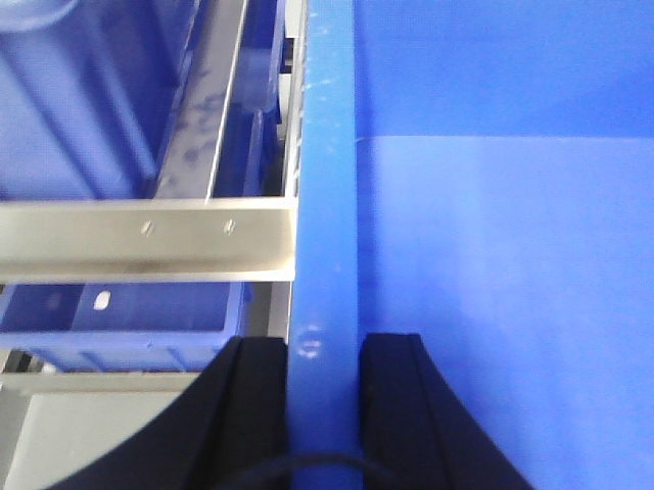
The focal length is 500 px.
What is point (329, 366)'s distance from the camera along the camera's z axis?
10.2cm

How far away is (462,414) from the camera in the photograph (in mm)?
83

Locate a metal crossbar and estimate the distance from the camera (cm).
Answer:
(144,236), 35.5 cm

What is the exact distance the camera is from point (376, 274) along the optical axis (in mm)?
303

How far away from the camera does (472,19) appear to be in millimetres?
269

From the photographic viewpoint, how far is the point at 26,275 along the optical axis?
1.282 ft

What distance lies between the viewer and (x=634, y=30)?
0.898 feet

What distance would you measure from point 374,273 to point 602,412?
13.6 centimetres

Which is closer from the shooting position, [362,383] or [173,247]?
[362,383]

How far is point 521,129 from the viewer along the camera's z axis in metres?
0.315

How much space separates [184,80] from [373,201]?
184 mm

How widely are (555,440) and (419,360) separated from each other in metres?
0.180

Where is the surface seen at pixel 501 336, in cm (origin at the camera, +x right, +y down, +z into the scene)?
(9.9, 6.0, 26.9)

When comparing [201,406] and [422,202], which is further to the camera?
[422,202]

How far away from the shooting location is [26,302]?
75.3 centimetres

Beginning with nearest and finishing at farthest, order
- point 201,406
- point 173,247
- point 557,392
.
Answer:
point 201,406
point 557,392
point 173,247

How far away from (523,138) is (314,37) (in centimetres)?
20.6

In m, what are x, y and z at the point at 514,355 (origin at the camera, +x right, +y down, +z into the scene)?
(0.105, 0.070, 0.265)
